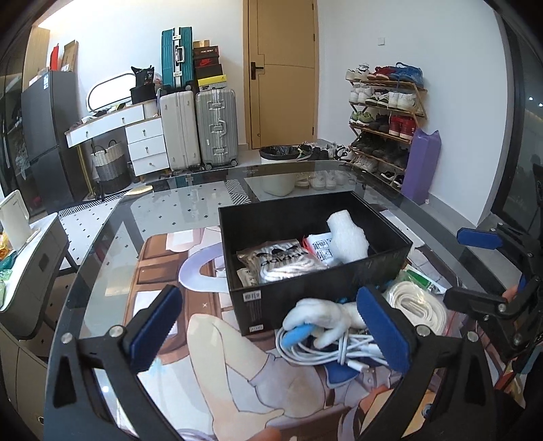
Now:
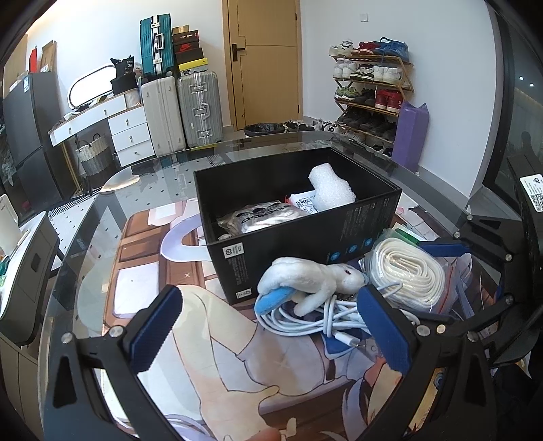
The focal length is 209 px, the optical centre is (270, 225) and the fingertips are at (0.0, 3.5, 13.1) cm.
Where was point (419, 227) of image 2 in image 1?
[424, 267]
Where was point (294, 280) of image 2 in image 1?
[317, 318]
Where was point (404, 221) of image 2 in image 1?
[410, 261]
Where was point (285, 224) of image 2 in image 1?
[300, 276]
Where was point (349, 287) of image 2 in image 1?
[360, 323]
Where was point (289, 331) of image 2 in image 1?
[305, 361]
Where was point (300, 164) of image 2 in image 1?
[319, 207]
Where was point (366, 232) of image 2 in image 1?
[376, 280]
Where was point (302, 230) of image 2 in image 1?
[316, 280]
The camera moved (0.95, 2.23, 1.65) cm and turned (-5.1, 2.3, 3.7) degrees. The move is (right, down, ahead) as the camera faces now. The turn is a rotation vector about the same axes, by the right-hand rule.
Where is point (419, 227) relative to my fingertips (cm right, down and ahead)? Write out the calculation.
Match in image 1: (424, 267)
Lens distortion: too large to triangulate
Depth by eye: about 23.6 cm
Right of the camera: about 20.7 cm
Down from the camera: about 0.2 cm
Offset = (right, down, depth) - fingertips = (20.7, 0.2, 23.6) - (0.0, 3.5, 13.1) = (20.7, -3.3, 10.5) cm
Between the fingers? no
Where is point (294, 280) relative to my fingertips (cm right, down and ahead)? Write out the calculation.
Match in image 1: (317, 318)
Lens distortion: too large to triangulate
Depth by eye: about 12.4 cm
Right of the camera = (x - centre x) * depth / focal length = (294 - 270) * 12.4 / 209 = 1.4 cm
Down from the camera = (y - centre y) * depth / focal length = (280 - 225) * 12.4 / 209 = 3.3 cm
Offset = (right, down, depth) - fingertips = (1.4, 3.3, 12.4) - (0.0, 3.5, 13.1) = (1.4, -0.2, -0.7) cm
Between the fingers? yes
